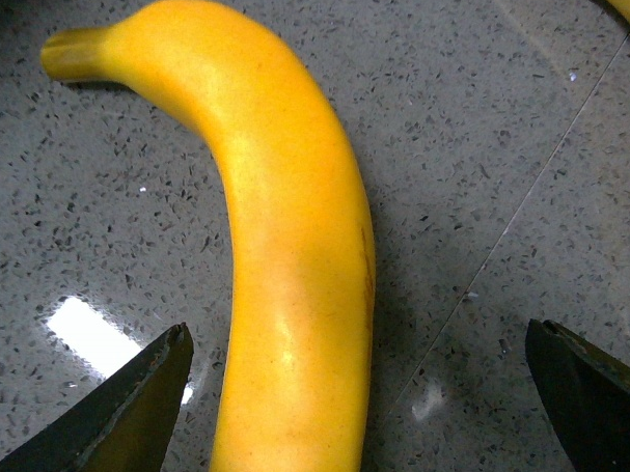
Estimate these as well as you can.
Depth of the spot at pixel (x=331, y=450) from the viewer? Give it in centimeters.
8.6 cm

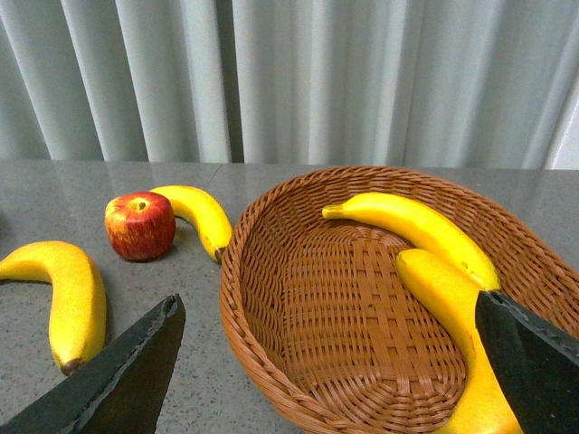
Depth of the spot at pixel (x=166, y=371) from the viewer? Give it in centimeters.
8.8 cm

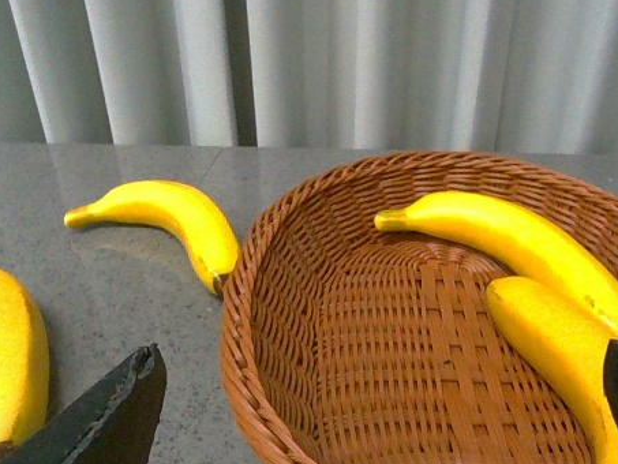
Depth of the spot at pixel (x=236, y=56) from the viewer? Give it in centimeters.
61.0 cm

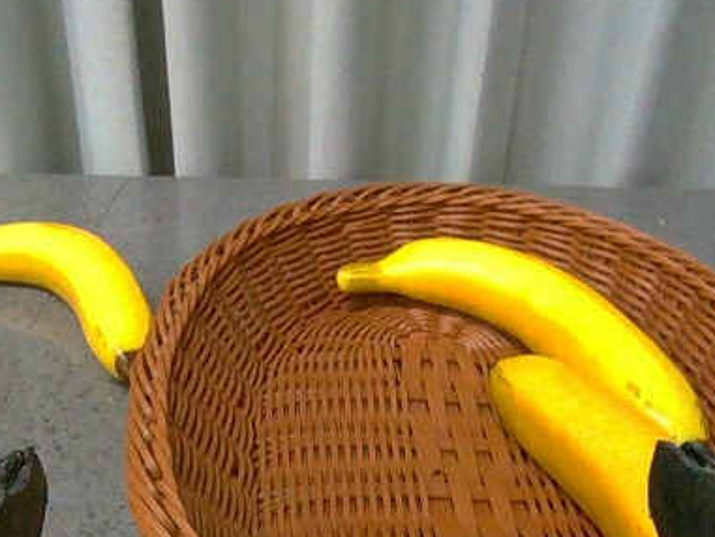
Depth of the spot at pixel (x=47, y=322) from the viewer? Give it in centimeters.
41.1 cm

